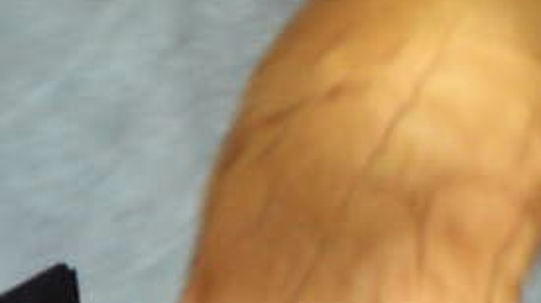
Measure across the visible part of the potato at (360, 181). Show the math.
Physical size ≈ 4.5 cm
Opposite edges: (234, 122), (531, 263)
Apparent size = sqrt((531 - 234)^2 + (263 - 122)^2) = 329 px
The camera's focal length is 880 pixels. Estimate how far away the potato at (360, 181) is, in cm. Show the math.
Distance from the camera = focal length * physical size / apparent size = 880 * 4.5 / 329 = 12.0 cm
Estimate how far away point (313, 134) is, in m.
0.114
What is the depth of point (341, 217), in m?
0.114
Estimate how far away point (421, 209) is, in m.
0.113
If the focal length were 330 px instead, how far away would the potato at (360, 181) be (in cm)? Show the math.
Distance from the camera = focal length * physical size / apparent size = 330 * 4.5 / 329 = 4.5 cm
